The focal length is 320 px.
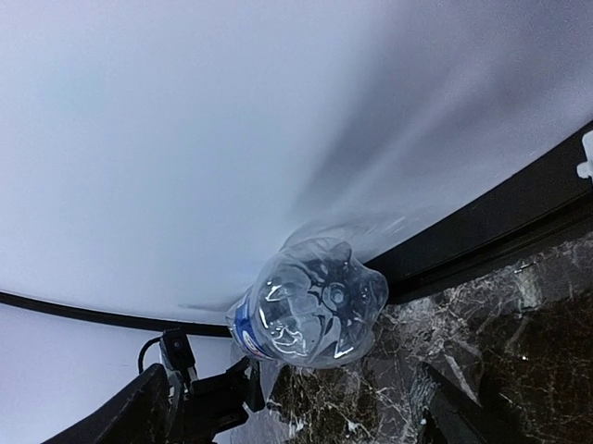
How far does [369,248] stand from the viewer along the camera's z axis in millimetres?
175

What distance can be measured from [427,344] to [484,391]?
3.5cm

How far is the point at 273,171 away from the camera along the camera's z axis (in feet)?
0.352

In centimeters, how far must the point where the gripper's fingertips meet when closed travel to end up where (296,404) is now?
18.6

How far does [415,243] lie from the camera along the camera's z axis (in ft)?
0.510

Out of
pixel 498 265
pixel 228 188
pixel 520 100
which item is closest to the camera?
pixel 520 100

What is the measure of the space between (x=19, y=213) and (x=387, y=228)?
20.7 cm

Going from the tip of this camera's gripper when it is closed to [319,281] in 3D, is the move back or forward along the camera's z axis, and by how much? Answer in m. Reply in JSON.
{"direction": "forward", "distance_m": 0.041}

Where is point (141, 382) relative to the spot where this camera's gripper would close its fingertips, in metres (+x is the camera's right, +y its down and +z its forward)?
(-0.043, -0.006, -0.016)

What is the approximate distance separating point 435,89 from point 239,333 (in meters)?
0.213

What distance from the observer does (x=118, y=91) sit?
70 millimetres

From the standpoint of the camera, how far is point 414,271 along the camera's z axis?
15.3 centimetres

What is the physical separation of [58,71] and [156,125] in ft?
0.108

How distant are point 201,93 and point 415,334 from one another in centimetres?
12.1

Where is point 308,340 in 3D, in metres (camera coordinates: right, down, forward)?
(0.008, 0.049, 0.125)

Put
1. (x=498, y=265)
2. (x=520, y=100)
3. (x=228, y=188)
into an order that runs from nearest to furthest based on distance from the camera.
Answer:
(x=520, y=100) < (x=498, y=265) < (x=228, y=188)

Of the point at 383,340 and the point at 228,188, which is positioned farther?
the point at 383,340

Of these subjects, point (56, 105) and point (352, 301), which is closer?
point (56, 105)

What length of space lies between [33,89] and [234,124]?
0.200 ft

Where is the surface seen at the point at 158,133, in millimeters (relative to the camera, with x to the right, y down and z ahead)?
(-39, -27, 88)

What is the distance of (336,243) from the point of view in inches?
5.80

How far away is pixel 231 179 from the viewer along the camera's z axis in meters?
0.113

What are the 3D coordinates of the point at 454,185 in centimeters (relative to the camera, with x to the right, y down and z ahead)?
(6.4, -1.4, 11.0)

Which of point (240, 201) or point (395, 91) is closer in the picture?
point (395, 91)

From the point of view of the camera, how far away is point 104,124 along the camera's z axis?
0.081 meters

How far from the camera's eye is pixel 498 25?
48mm

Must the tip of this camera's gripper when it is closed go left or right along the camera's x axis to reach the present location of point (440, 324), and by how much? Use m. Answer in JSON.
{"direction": "right", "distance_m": 0.059}
